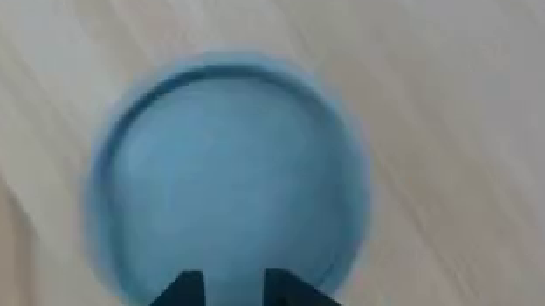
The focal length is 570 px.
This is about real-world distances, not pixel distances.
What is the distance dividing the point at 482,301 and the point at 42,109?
0.513ft

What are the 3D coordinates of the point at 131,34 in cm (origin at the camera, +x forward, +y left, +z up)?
(18.6, 4.7, 3.9)

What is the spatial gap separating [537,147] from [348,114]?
5.8 cm

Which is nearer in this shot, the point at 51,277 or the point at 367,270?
the point at 367,270

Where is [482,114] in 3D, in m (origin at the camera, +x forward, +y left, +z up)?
(0.189, -0.064, 0.011)

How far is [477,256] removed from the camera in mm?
188

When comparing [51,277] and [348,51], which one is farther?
[51,277]

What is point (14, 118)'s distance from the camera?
183 mm

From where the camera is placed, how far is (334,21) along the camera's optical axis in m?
0.188

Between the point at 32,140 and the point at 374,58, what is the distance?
0.379 feet

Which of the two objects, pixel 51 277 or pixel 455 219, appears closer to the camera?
pixel 455 219

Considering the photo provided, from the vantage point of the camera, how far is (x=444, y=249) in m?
0.188

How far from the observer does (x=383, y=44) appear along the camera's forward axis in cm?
18.8

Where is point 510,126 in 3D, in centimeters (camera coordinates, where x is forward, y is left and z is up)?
(18.9, -7.2, 0.7)

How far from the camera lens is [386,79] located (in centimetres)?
18.8

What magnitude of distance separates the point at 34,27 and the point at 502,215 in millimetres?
164

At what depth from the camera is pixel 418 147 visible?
0.188 meters

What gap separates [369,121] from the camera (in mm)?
188

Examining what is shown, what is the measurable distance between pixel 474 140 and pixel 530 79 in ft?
0.080

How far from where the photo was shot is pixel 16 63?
184 mm

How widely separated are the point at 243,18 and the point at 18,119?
0.272 feet
